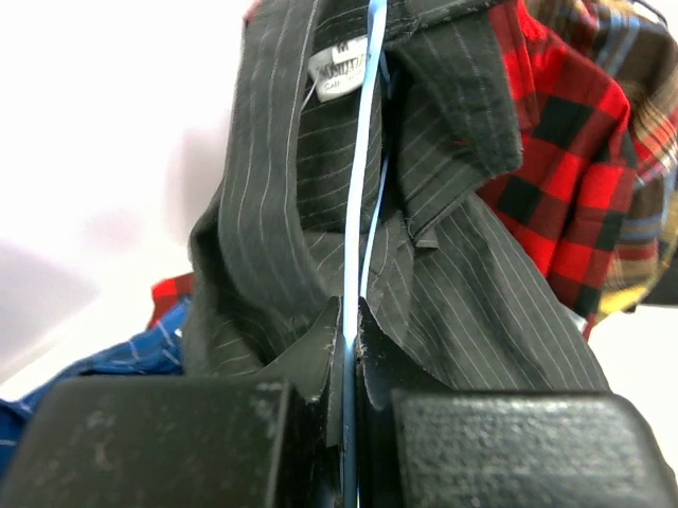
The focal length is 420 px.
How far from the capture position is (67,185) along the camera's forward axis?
49.4 cm

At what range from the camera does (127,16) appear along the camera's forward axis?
0.476 meters

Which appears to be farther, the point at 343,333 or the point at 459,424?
the point at 343,333

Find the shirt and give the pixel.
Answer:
(265,234)

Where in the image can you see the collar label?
[341,65]

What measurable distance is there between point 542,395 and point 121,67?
59.1cm

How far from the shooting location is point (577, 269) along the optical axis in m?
0.365

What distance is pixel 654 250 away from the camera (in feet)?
1.389

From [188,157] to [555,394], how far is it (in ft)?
2.143

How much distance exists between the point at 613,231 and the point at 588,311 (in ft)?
0.250

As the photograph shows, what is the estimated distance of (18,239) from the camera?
1.553 ft

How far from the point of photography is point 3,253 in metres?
0.466

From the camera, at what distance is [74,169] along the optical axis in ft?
1.620

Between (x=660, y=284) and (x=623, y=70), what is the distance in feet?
1.142

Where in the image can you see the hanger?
[359,159]

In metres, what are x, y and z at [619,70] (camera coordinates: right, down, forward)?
(0.237, -0.159, 0.352)

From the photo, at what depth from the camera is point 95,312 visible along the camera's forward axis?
569 mm

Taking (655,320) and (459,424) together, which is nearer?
(459,424)

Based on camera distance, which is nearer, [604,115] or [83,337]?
[604,115]

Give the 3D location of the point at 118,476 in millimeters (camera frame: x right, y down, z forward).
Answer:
(-16, 16, 30)
